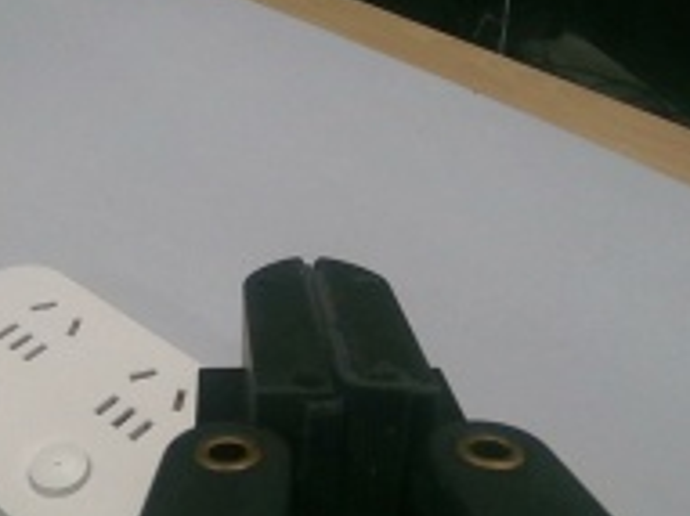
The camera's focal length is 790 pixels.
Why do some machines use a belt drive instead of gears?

Belts run quietly, need no lubrication and can carry motion between shafts that are far apart.

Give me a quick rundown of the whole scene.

A black gripper with its jaws together points out over a pale grey surface. A white power strip lies at the lower left, and a light wood-coloured edge crosses the top right with a dark area beyond it.

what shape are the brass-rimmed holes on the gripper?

They are round.

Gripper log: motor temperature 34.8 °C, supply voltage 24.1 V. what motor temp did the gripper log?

34.8 °C

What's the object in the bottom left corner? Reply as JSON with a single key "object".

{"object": "power strip"}

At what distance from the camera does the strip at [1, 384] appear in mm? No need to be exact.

Depth: 206 millimeters.

